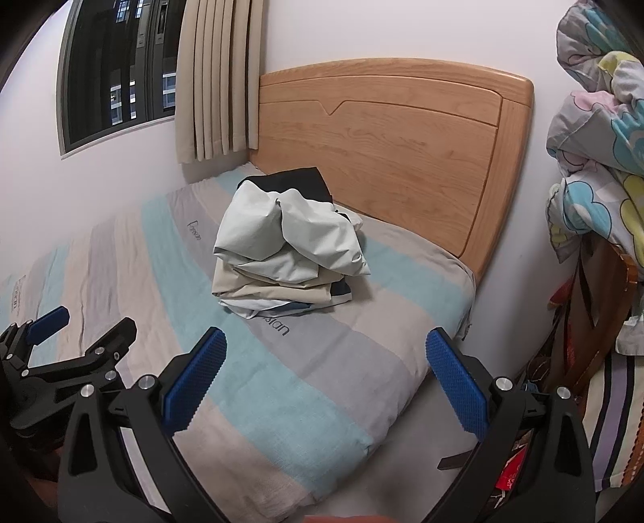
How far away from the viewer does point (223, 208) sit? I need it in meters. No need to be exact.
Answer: 1.02
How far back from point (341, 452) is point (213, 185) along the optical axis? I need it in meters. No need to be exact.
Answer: 0.86
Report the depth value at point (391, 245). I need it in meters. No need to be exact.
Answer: 0.74
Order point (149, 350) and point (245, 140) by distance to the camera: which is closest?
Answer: point (149, 350)
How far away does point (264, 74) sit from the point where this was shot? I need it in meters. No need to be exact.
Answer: 1.03
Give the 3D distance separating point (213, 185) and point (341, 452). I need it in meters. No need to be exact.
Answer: 1.28
